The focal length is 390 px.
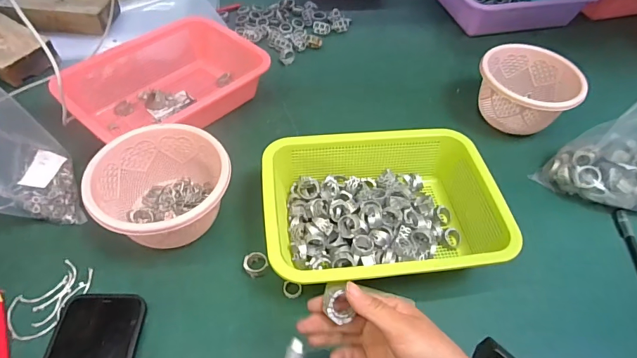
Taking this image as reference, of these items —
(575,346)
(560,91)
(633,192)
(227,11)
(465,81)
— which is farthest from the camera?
(227,11)

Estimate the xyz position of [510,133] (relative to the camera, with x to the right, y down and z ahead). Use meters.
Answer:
(0.300, -0.071, 0.612)

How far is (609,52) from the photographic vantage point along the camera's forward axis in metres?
0.822

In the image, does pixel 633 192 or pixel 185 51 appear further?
pixel 185 51

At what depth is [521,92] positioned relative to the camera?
64.4 cm

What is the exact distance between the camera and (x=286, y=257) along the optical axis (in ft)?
1.441

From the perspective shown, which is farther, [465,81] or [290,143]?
[465,81]

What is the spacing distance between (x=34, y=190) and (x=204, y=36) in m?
0.342

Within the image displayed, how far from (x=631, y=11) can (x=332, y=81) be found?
64.3cm

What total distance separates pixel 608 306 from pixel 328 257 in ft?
1.060

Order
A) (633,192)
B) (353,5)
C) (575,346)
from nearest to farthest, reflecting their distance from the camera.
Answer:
(575,346) < (633,192) < (353,5)

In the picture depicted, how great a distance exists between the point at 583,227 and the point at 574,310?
0.403 ft

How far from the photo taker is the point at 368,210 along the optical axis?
1.479ft

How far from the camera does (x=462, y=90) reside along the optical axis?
66.8 centimetres

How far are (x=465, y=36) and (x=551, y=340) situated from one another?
583 millimetres

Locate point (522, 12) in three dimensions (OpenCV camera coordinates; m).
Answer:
(0.379, -0.309, 0.730)

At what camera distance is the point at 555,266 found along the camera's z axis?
477mm

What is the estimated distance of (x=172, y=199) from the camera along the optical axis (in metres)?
0.496

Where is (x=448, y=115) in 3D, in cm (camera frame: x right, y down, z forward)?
(21.2, -10.4, 63.9)

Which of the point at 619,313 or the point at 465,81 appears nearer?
the point at 619,313

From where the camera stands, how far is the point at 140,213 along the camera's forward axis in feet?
1.554

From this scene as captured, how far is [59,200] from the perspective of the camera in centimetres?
47.5

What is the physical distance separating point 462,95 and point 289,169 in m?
0.352
